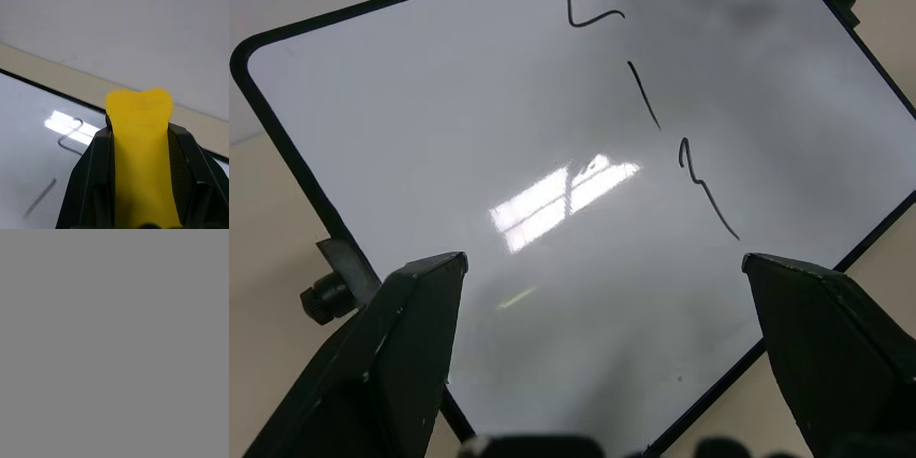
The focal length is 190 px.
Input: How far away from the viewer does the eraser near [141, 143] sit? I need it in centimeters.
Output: Roughly 8.8 centimetres.
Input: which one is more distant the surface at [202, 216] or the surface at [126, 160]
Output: The surface at [126, 160], I'd say.
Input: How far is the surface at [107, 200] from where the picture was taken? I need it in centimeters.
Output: Its depth is about 6.2 centimetres.
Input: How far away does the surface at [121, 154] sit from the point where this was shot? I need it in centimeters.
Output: Approximately 8.7 centimetres.
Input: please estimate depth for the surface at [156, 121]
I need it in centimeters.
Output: I'd say 9.4 centimetres.
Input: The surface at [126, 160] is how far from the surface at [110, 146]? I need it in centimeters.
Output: It's about 1.3 centimetres.
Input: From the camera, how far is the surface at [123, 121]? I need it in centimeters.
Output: Depth: 9.4 centimetres.
